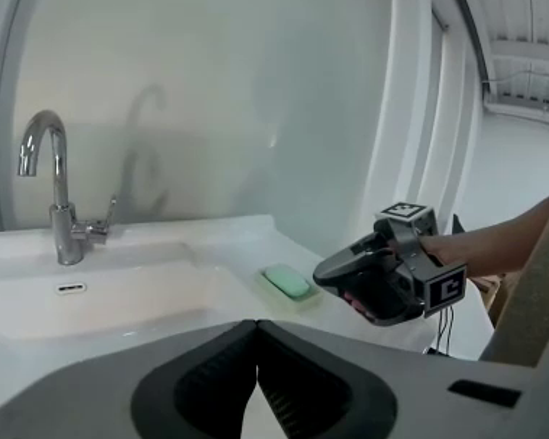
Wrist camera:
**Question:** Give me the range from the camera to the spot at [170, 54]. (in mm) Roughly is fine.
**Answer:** 440 mm

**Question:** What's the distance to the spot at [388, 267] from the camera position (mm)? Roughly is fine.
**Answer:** 267 mm

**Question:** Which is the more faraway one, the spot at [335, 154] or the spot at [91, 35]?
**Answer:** the spot at [335, 154]

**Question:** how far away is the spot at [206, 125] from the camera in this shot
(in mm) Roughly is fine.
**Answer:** 567 mm

